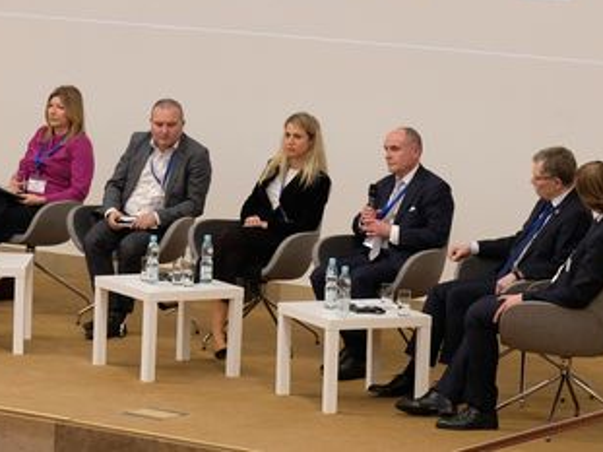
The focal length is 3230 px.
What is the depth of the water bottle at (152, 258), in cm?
1640.8
